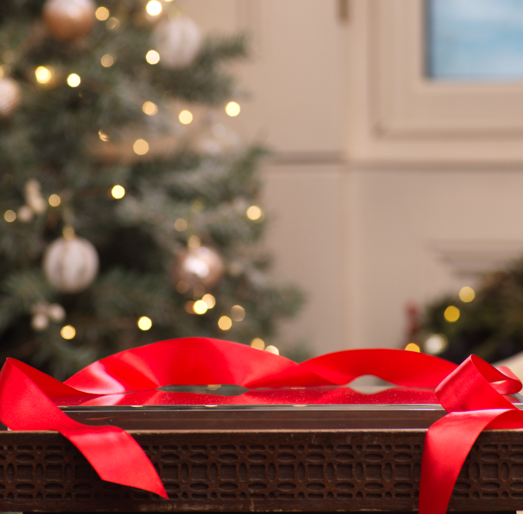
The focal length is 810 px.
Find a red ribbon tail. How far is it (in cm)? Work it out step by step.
Position in the image: (116, 456)
Opposite edges: (59, 430), (167, 496)
Span in pixels = √((167 − 59)² + (496 − 430)²) = 127 px
True span ≈ 8.5 cm
Depth = focal length × true span / span in pixels = 810 × 8.5 / 127 = 54.2 cm
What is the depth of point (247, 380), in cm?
64.0
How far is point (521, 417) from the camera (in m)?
0.56
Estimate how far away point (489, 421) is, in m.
0.55
